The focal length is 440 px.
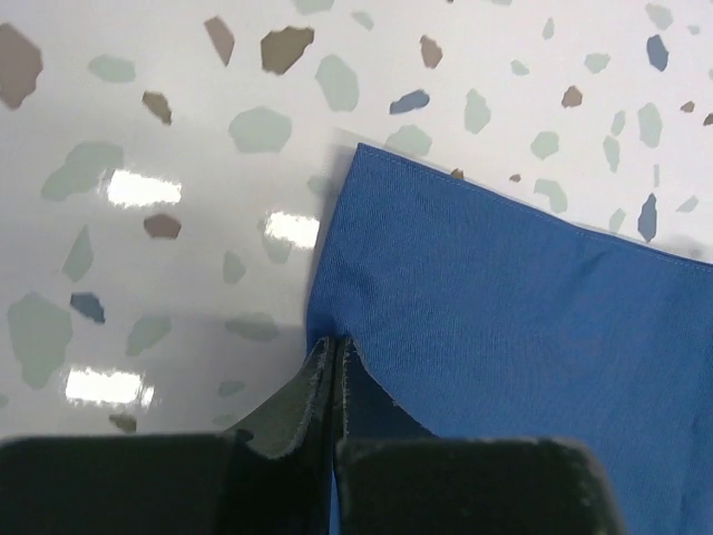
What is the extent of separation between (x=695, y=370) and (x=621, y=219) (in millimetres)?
92

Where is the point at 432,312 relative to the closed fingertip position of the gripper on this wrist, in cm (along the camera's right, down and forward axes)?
(3.4, -0.9, 1.7)

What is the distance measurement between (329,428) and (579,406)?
155 mm

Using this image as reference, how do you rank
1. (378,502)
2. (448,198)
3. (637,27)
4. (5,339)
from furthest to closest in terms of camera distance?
(637,27) > (448,198) > (5,339) > (378,502)

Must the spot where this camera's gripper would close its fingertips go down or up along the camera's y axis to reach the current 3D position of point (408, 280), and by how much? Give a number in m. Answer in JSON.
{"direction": "up", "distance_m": 0.021}

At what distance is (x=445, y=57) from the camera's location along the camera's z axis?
15.8cm

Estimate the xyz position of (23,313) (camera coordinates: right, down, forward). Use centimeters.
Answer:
(-9.7, 1.2, 12.2)

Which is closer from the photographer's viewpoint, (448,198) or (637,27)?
(448,198)

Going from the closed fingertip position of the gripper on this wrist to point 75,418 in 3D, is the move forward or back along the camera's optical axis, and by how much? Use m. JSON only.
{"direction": "back", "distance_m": 0.019}

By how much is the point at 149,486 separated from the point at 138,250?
0.115m

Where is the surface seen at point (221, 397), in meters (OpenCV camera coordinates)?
(-0.047, 0.042, 0.143)

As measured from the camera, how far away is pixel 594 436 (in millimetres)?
198

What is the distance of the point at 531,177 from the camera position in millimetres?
175

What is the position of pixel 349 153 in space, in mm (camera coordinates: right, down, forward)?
(-5, -41, 149)

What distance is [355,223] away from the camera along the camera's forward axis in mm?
152

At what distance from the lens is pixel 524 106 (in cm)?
17.1

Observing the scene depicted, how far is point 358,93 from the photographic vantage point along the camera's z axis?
0.486 feet

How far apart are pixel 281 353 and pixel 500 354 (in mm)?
89

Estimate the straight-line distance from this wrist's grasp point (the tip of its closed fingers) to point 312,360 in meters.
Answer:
0.028

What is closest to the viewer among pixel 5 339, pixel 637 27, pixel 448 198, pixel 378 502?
pixel 378 502

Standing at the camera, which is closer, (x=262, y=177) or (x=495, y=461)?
(x=495, y=461)

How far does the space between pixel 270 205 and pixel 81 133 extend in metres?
0.056

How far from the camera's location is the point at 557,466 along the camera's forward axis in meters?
0.032

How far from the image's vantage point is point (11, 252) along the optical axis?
12.0 centimetres

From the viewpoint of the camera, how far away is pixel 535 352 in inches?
7.20

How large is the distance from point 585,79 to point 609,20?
0.028m

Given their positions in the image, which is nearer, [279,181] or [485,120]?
[279,181]
